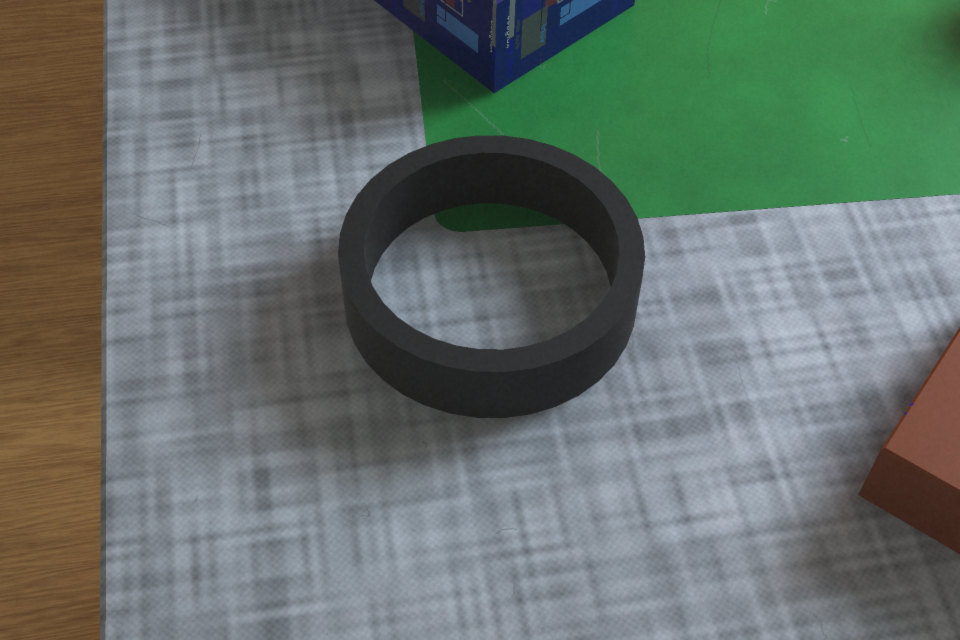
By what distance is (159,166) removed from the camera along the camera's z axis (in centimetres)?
43.6

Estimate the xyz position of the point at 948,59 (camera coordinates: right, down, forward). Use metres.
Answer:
(0.170, -0.095, 0.471)

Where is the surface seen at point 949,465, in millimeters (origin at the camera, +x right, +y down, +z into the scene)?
(123, 38, 339)

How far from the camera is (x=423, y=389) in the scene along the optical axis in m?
0.373

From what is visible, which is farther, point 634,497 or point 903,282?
point 903,282

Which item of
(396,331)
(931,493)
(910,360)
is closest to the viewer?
(931,493)

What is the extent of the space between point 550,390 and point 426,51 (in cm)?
15.9

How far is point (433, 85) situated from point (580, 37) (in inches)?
2.30

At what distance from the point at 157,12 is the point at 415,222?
143 millimetres

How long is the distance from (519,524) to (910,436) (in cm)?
10.8

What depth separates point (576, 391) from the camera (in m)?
0.379

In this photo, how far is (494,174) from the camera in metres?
0.416

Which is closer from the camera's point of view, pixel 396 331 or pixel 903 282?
pixel 396 331

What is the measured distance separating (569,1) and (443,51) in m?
0.049

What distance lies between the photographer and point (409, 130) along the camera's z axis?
1.466ft

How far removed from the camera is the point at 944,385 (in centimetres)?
35.4

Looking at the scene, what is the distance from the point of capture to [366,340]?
377 mm

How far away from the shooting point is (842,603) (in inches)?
13.55

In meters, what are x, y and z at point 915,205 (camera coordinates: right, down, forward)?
(0.144, -0.038, 0.428)

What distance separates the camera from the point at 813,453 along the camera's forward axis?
1.219 feet

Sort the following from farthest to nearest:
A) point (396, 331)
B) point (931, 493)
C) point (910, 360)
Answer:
point (910, 360) > point (396, 331) > point (931, 493)

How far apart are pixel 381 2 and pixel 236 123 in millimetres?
77
